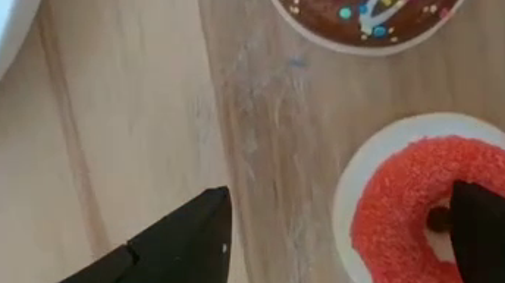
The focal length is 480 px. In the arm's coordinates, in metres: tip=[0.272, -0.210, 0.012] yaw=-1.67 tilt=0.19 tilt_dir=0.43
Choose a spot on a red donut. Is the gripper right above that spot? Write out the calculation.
Red donut: at (417, 282)
Where the gripper would land: (337, 191)
Error right in the image ≈ 0.018 m
Error up in the image ≈ -0.017 m
Image right, in the arm's axes = (cos(yaw), sin(yaw)) = (cos(-1.67), sin(-1.67)) = (-0.099, -0.995)
Image up, in the arm's axes = (-sin(yaw), cos(yaw)) = (0.995, -0.099)
Move = error right × image right + error up × image up = 0.018 × (-0.099, -0.995) + (-0.017) × (0.995, -0.099) = (-0.019, -0.016) m
Goal = tip + move = (0.272, -0.210) + (-0.019, -0.016) = (0.253, -0.226) m
Length of the move = √((-0.019)² + (-0.016)²) = 0.025 m
Lined up (within 0.02 m)? 0.025 ≥ 0.02, so no
